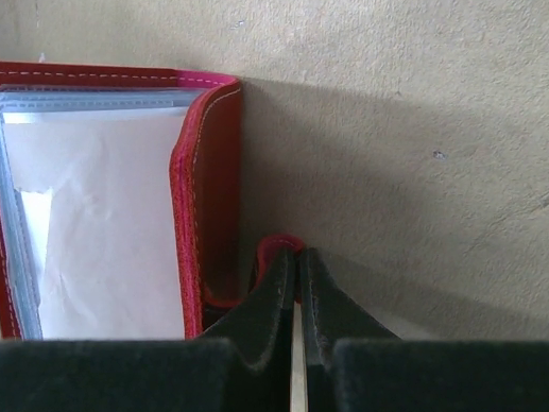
Operator: Could you estimate how much farther the spot at [277, 164] is from the camera than the spot at [193, 294]?
Robot: 23 mm
Operator: How far off is the spot at [338, 93] from whoever took this picture?
Robot: 129 mm
Operator: What's the 3D distance the spot at [277, 164] to the spot at [445, 303]?
Robot: 66 mm
Operator: Give the depth of the spot at [498, 288] relative to the camera.
Robot: 120 mm
Operator: Looking at this photo, what's the depth of the spot at [445, 303]?
Robot: 130 mm
Operator: Quick one: depth of the spot at [456, 318]?
Robot: 130 mm
